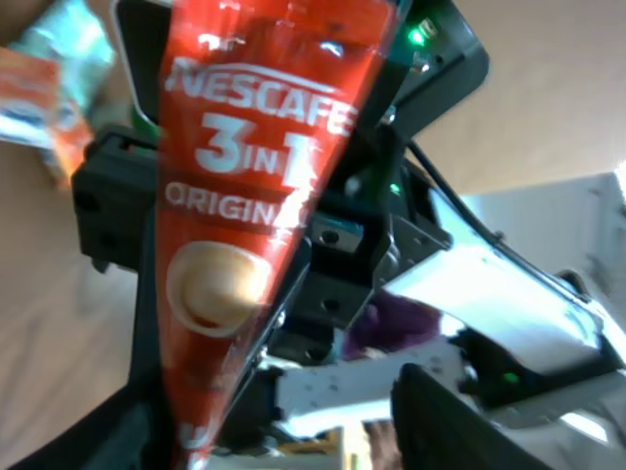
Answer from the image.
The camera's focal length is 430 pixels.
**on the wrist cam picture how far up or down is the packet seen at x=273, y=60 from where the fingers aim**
Up: 0.068 m

